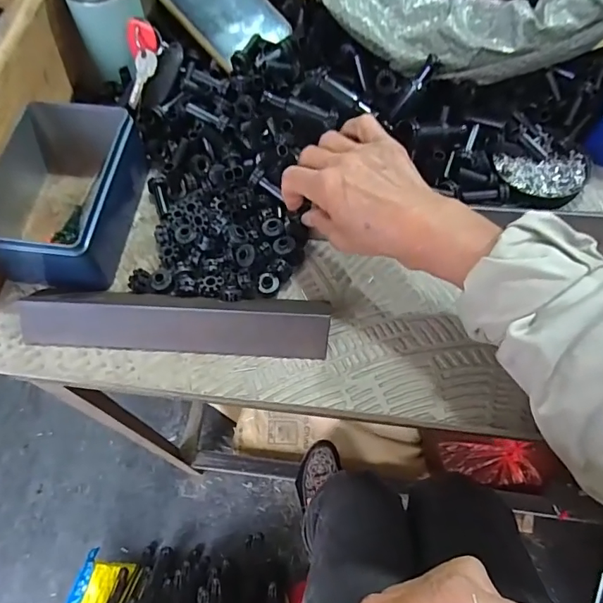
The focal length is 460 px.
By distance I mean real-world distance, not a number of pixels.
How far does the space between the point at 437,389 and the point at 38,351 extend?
0.313 meters

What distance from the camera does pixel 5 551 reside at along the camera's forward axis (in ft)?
3.347

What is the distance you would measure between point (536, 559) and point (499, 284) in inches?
38.52

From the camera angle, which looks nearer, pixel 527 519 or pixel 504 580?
pixel 504 580

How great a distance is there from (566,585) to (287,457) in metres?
0.631

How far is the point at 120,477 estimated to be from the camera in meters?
1.083

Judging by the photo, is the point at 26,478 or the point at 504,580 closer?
the point at 504,580

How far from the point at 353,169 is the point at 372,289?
0.343 ft

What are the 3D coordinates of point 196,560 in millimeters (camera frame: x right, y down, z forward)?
(-235, 578, 974)

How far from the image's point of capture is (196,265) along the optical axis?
0.384 metres

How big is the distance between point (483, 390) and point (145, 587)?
940 millimetres

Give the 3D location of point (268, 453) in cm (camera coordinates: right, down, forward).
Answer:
(-7.4, 34.1, 100.3)

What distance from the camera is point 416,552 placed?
0.502 m

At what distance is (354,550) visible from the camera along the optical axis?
0.491 m

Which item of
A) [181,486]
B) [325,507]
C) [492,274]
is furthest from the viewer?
[181,486]

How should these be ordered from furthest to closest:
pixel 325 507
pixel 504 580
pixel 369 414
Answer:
pixel 325 507, pixel 504 580, pixel 369 414

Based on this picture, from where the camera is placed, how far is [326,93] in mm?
422

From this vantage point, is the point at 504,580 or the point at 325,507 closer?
the point at 504,580

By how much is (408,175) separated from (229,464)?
78.7cm

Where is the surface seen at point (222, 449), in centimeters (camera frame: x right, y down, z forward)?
(-20.0, 37.4, 112.9)

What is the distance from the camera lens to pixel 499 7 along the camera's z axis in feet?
1.299

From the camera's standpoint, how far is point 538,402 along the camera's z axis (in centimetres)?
27.6

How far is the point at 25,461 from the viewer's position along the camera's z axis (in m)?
1.110
